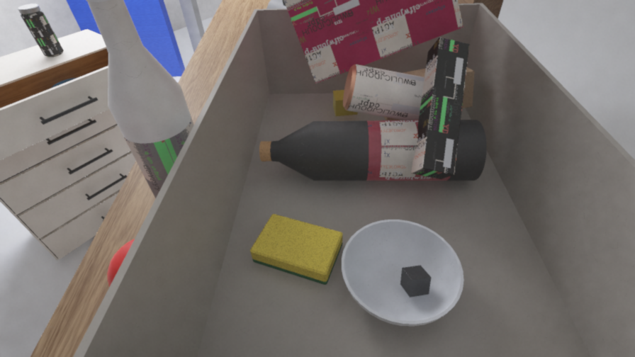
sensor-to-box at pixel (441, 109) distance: 443 mm.
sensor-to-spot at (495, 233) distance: 449 mm.
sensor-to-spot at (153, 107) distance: 351 mm.
